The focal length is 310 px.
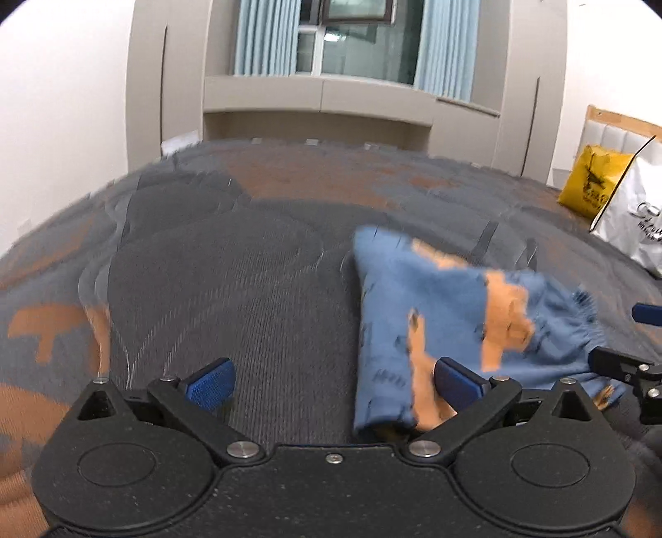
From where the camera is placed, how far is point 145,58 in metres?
1.213

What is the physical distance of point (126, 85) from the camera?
1277 millimetres

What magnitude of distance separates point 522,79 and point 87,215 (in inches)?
90.91

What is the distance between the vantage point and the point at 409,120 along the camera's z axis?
63.27 inches

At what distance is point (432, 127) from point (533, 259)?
1.566 meters

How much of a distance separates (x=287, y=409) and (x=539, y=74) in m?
2.396

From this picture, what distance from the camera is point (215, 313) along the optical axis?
225mm

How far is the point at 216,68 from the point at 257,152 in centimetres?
124.4

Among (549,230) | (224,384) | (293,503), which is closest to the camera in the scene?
(293,503)

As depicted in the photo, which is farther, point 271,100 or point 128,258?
point 271,100

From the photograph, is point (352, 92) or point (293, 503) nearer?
point (293, 503)

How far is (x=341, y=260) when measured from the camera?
31.8 cm

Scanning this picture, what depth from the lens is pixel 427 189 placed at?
66.3 cm

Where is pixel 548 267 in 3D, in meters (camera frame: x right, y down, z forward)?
(0.310, -0.026, 0.375)

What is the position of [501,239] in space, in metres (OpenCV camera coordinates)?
(0.260, -0.072, 0.436)

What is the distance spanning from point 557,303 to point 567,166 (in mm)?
2162

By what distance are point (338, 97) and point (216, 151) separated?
95.9 centimetres

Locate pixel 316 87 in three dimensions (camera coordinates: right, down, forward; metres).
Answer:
(-0.111, -1.106, 1.479)

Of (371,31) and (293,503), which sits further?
(371,31)

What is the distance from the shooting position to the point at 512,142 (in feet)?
5.476

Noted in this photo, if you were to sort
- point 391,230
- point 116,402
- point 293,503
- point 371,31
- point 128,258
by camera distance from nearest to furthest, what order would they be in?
1. point 293,503
2. point 116,402
3. point 128,258
4. point 391,230
5. point 371,31

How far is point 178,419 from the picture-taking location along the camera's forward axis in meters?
0.071

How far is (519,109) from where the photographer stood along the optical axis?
1543 millimetres
